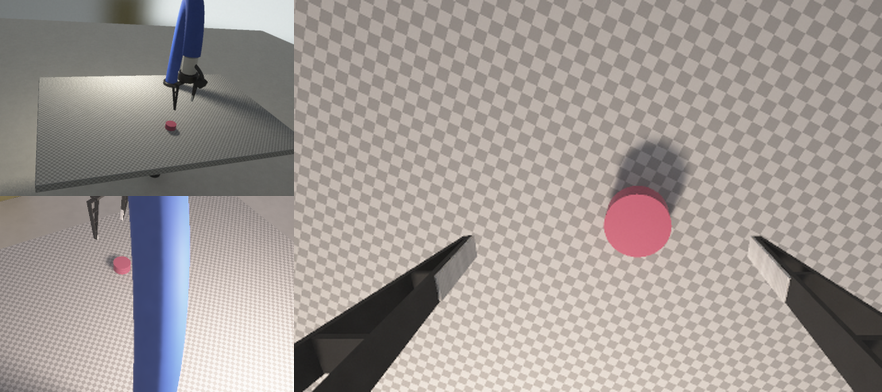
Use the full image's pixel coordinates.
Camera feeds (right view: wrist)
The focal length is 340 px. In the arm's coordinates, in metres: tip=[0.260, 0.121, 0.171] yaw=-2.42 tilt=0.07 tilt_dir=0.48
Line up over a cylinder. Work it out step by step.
Cylinder: at (637, 221)
Where the gripper would land: (624, 171)
Error right in the picture ≈ 0.010 m
Error up in the picture ≈ -0.031 m
Picture right, in the arm's axes = (cos(yaw), sin(yaw)) = (cos(-2.42), sin(-2.42)) = (-0.751, -0.661)
Picture up, in the arm's axes = (-sin(yaw), cos(yaw)) = (0.661, -0.751)
Move = error right × picture right + error up × picture up = 0.010 × (-0.751, -0.661) + (-0.031) × (0.661, -0.751) = (-0.028, 0.017) m
Target = tip + move = (0.260, 0.121) + (-0.028, 0.017) = (0.232, 0.138) m
Distance to move = √((-0.028)² + 0.017²) = 0.033 m
Lined up before moving (within 0.02 m)? 0.033 ≥ 0.02, so no
